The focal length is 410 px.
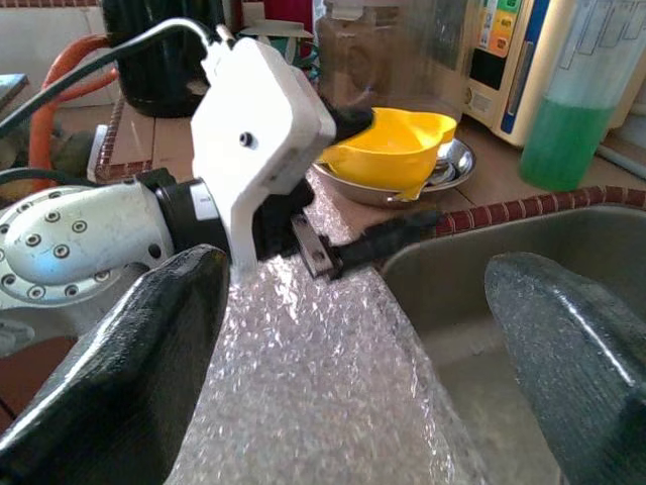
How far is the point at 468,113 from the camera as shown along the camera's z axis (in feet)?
1.59

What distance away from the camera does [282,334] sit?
0.738ft

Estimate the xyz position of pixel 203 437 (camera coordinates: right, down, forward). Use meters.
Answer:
(-0.055, 0.091, 0.182)

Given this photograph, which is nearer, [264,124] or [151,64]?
[264,124]

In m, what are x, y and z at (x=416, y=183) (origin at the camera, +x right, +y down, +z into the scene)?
(0.080, -0.046, 0.350)

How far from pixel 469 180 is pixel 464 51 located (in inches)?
6.41

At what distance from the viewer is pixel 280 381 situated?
7.94 inches

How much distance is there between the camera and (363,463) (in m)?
0.17

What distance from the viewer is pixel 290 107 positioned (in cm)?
12.7

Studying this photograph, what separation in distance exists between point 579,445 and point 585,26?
36.7 centimetres

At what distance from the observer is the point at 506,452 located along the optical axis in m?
0.35

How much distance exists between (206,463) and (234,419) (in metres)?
0.02

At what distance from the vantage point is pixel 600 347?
61 mm

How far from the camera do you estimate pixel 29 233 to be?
150 millimetres

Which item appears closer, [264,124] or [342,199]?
[264,124]

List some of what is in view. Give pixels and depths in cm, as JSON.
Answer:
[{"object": "metal dish", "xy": [444, 172], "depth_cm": 38.3}]

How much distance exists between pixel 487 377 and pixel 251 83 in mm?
383
